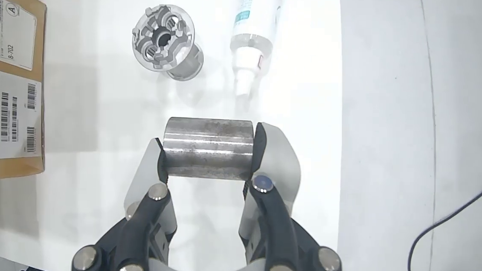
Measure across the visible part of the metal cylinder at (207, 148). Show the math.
True size: about 3.3 cm
Edge pixels: (206, 178), (209, 118)
Size in the image = sqrt((209 - 206)^2 + (178 - 118)^2) = 60 px
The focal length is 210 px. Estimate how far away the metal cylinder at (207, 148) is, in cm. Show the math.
Distance = focal length * true size / size in the image = 210 * 3.3 / 60 = 11.6 cm
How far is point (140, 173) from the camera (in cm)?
9.8
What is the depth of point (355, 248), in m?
0.705
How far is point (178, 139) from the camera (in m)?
0.112
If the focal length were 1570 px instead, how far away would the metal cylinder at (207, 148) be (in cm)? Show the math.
Distance = focal length * true size / size in the image = 1570 * 3.3 / 60 = 86.3 cm
